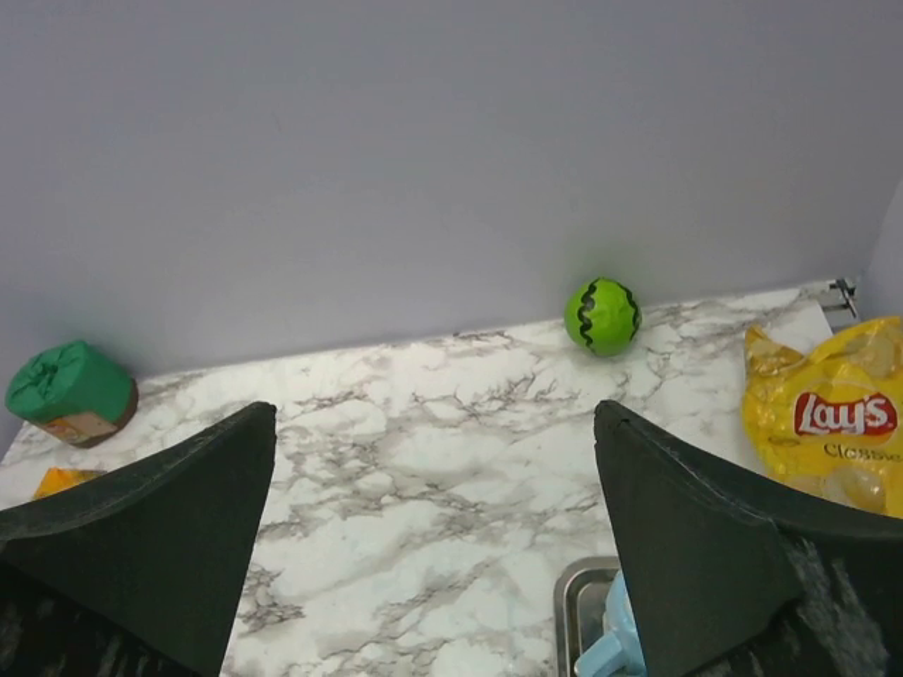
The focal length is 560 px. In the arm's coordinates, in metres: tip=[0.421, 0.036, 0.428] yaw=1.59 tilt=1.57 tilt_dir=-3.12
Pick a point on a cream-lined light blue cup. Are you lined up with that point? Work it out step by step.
Cream-lined light blue cup: at (615, 649)
Going straight down, the gripper lands at: (578, 658)
Offset right in the picture ≈ 0.028 m
Offset up in the picture ≈ 0.002 m
Picture right, in the arm's axes = (cos(yaw), sin(yaw)) = (cos(1.59), sin(1.59)) = (-0.019, 1.000)
Picture up, in the arm's axes = (-sin(yaw), cos(yaw)) = (-1.000, -0.019)
Move = offset right · picture right + offset up · picture up = 0.028 · (-0.019, 1.000) + 0.002 · (-1.000, -0.019) = (-0.003, 0.028) m
Target = tip + move = (0.421, 0.036) + (-0.003, 0.028) = (0.418, 0.064) m
Length of the move = √((-0.003)² + 0.028²) = 0.028 m
Lined up (within 0.02 m)? 0.028 ≥ 0.02, so no
